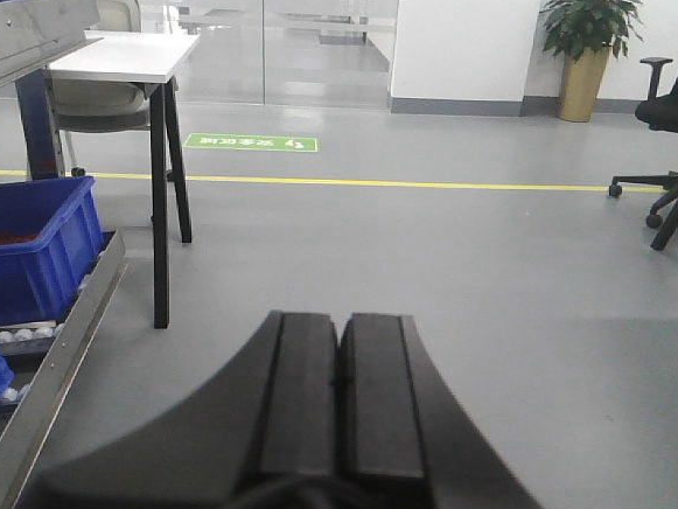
Q: Please tell me the depth of the spot at pixel x=620, y=232 as seen from the camera. Report lengths in feet.
A: 8.1
Q: Distance of the spot at pixel x=61, y=174 relative to the blue bin at x=33, y=249? Report lengths in feet.
A: 1.4
Q: Depth of the blue bin at x=33, y=249 from the viewer? Report lengths in feet.
A: 3.4
Q: Report the depth value at the spot at pixel x=21, y=186. Report lengths in feet.
A: 4.3
Q: Camera-to-spot at pixel x=420, y=144 range? Report lengths in feet.
A: 11.4
Q: The spot at pixel x=61, y=174 and the spot at pixel x=99, y=121: which one is nearer to the camera?
A: spot at pixel x=61, y=174
Q: Please report the distance between the lens and the spot at pixel x=135, y=357. Report lengths in feet.
A: 5.1
